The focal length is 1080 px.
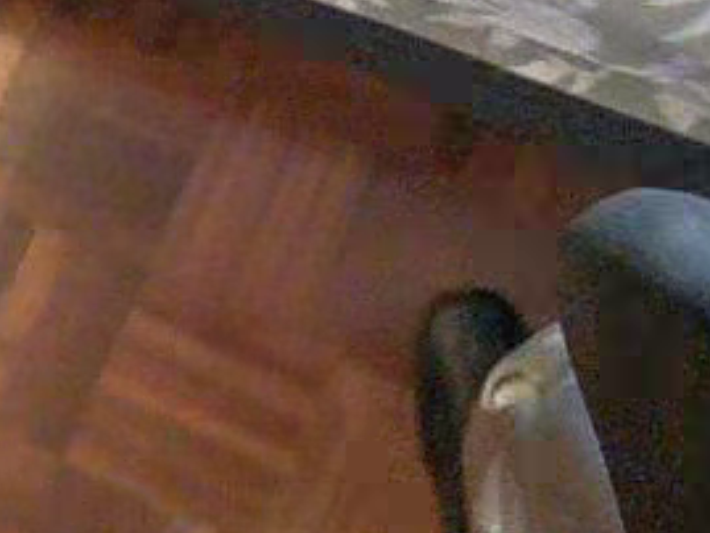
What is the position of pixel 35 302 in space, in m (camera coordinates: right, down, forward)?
(-0.209, 0.025, 0.666)

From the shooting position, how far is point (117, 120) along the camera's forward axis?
666 millimetres

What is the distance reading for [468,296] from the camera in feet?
2.215

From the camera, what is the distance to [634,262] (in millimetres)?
96

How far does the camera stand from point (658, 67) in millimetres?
409

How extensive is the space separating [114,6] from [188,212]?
5.67 inches

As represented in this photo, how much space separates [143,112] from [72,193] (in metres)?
0.071

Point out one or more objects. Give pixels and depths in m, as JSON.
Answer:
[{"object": "brown parquet floor", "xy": [75, 244], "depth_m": 0.666}]

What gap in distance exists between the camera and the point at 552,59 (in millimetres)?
448

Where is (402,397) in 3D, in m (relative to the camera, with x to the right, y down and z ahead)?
(0.027, 0.082, 0.683)

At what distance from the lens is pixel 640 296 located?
3.72 inches

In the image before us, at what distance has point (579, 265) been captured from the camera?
107 millimetres

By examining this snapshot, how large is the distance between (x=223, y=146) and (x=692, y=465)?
599mm

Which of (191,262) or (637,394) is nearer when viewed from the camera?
(637,394)

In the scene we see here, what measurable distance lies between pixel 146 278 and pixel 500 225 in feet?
0.738

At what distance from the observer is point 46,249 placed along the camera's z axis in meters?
0.665

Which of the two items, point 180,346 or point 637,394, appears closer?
point 637,394
